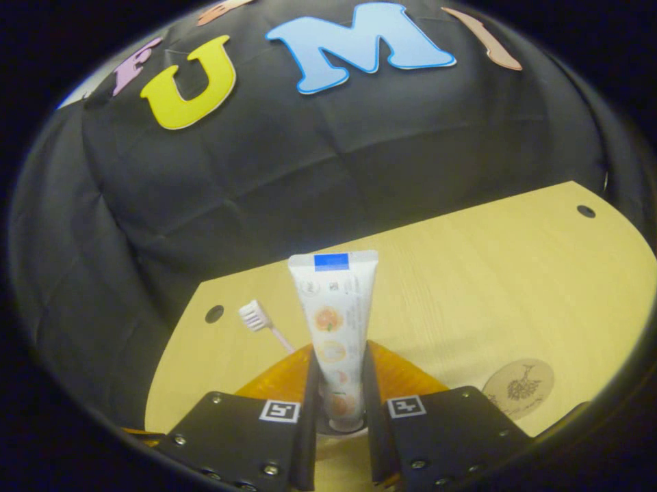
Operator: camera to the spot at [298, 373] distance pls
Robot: Around 97 millimetres.
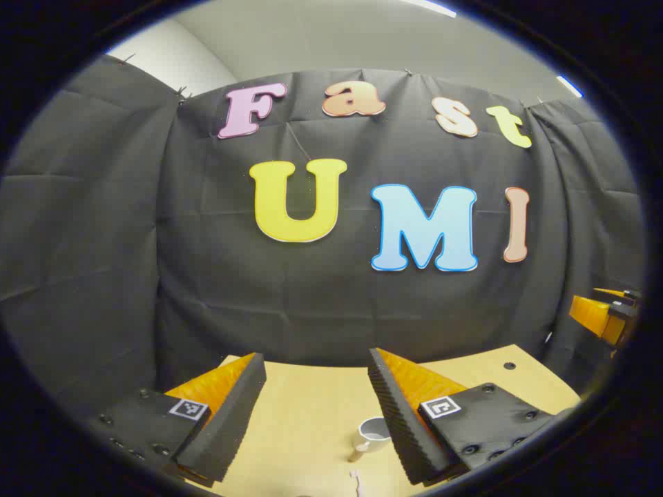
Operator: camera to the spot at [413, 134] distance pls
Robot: Around 777 millimetres.
